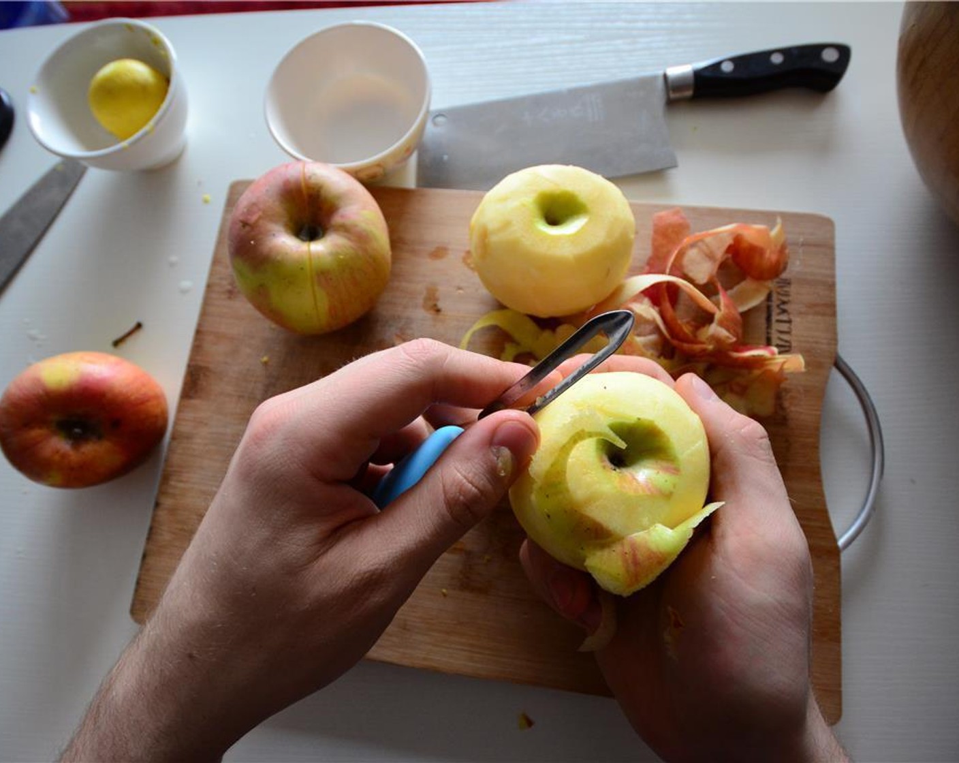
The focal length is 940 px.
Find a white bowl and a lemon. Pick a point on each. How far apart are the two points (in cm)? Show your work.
White bowl: pixel (351, 98), depth: about 61.4 cm
Lemon: pixel (126, 95), depth: about 59.0 cm
Offset across the image: about 13.9 cm
Depth offset = 61.4 - 59.0 = 2.4 cm
Straight-line distance = sqrt(offset across the image^2 + depth offset^2) = sqrt(13.9^2 + 2.4^2) = 14.1 cm
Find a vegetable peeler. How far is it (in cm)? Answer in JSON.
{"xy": [510, 398], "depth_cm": 45.4}
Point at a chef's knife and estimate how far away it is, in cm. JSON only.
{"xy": [604, 119], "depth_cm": 60.1}
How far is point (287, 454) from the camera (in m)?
0.424
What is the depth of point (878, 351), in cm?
56.9
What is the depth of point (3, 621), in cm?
56.7
